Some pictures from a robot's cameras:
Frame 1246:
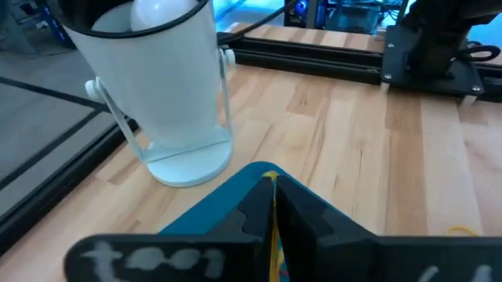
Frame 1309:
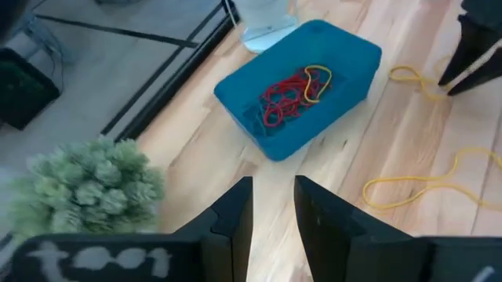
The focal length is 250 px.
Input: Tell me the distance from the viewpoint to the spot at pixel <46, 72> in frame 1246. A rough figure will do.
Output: The range from the camera to the spot at pixel <46, 72> in frame 1246 is 2.39 meters.
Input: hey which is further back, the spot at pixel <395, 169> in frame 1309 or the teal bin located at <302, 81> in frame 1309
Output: When the spot at pixel <395, 169> in frame 1309 and the teal bin located at <302, 81> in frame 1309 are compared by camera distance, the farther is the teal bin located at <302, 81> in frame 1309.
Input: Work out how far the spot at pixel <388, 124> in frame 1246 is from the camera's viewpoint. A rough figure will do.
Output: The depth of the spot at pixel <388, 124> in frame 1246 is 0.33 meters.
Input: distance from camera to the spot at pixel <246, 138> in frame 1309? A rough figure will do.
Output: The picture puts the spot at pixel <246, 138> in frame 1309 at a depth of 0.37 meters.
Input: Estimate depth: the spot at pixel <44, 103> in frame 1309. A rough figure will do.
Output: The z-distance from the camera to the spot at pixel <44, 103> in frame 1309 is 2.27 meters.
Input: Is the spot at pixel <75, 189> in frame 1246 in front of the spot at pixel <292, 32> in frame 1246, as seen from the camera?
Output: Yes.
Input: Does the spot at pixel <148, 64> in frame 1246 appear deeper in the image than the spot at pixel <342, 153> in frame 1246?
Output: No.
